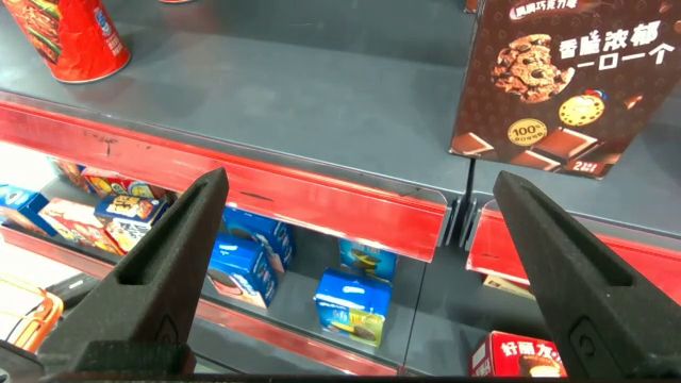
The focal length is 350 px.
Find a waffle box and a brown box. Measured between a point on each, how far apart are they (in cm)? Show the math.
Waffle box: pixel (351, 297), depth: about 45.2 cm
Brown box: pixel (572, 75), depth: about 16.2 cm
Difference in the image plane: about 21.4 cm
Depth difference = 45.2 - 16.2 = 29.0 cm
Distance = sqrt(difference in the image plane^2 + depth difference^2) = sqrt(21.4^2 + 29.0^2) = 36.0 cm
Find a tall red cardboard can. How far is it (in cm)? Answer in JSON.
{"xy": [67, 26], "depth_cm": 27.0}
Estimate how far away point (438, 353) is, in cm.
51.5
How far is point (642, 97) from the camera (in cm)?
16.0
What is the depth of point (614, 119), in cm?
17.1
